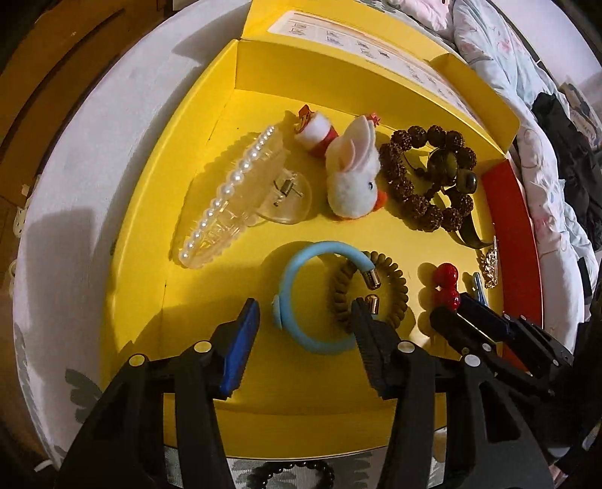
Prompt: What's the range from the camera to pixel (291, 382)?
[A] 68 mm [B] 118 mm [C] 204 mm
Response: B

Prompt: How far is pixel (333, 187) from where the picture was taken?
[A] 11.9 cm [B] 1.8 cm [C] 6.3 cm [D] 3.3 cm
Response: A

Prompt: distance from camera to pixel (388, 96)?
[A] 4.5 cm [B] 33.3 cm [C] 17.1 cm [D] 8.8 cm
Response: C

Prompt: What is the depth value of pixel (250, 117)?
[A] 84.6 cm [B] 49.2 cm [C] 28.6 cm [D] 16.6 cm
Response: D

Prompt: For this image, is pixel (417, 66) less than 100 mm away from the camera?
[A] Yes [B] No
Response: B

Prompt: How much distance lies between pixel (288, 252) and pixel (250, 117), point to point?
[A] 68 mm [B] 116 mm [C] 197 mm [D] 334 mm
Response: B

